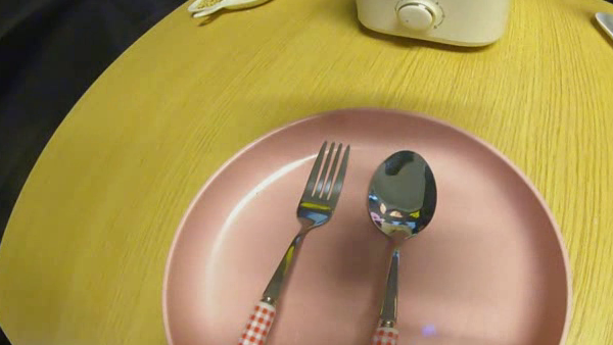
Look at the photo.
> Could you estimate how far pixel 455,238 is from the camera?
16.0 centimetres
> Could you estimate how far pixel 546,189 is from the camera?
16.5 centimetres
> Could you estimate how far pixel 227,269 is from the camera?
18.2 centimetres
> Could you estimate how far pixel 250,65 is from the camera?
30.7 centimetres
> Could you estimate how far pixel 526,132 is from the camera?
19.0 centimetres
> Could you estimate how far pixel 397,173 is from the camera?
17.8 centimetres
> distance from camera to pixel 586,316?
11.6 centimetres
> Measure pixel 586,316 to pixel 227,269, straight line.
20.8 centimetres
